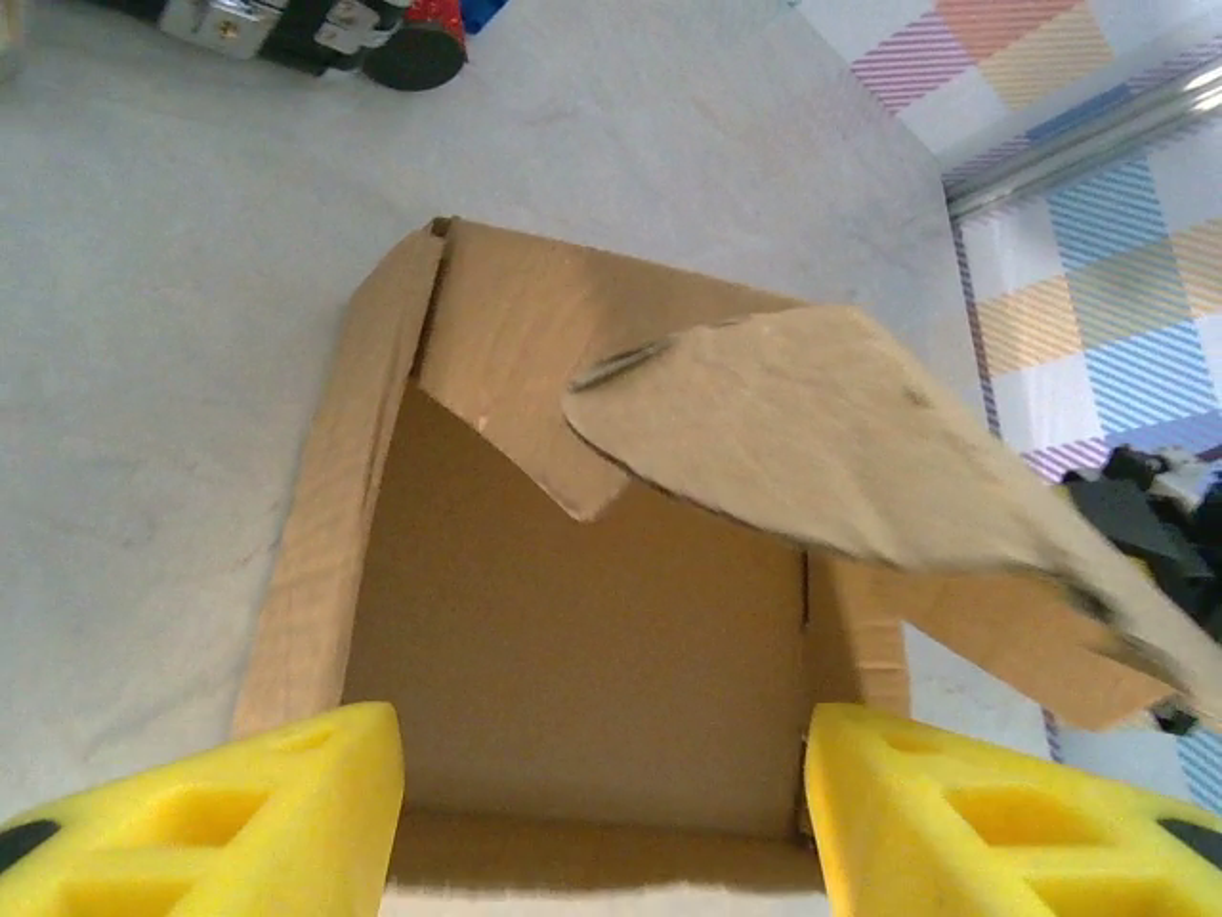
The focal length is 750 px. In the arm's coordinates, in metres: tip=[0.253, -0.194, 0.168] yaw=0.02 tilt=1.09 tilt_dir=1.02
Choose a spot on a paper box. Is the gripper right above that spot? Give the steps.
Paper box: pixel (631, 511)
Going straight down, the gripper lands at: (186, 757)
Gap right in the image ≈ 0.156 m
Gap up in the image ≈ 0.099 m
Image right, in the arm's axes = (cos(yaw), sin(yaw)) = (cos(0.02), sin(0.02)) = (1.000, 0.020)
Image up, in the arm's axes = (-sin(yaw), cos(yaw)) = (-0.020, 1.000)
Move = gap right · image right + gap up · image up = 0.156 · (1.000, 0.020) + 0.099 · (-0.020, 1.000) = (0.154, 0.102) m
Goal = tip + move = (0.253, -0.194) + (0.154, 0.102) = (0.407, -0.092) m
Distance to move = √(0.154² + 0.102²) = 0.185 m
Lined up (within 0.02 m)? 0.185 ≥ 0.02, so no
